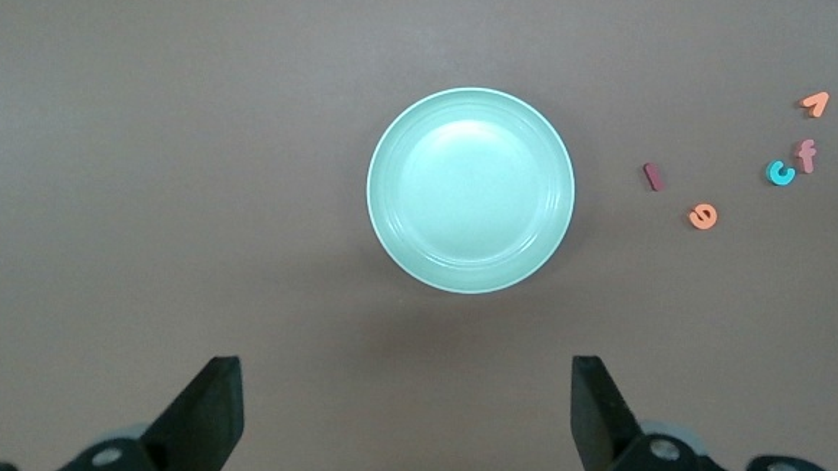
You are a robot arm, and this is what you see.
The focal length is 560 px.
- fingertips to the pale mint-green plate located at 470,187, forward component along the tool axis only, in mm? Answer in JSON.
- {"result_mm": 388}
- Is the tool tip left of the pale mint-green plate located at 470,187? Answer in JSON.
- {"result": true}
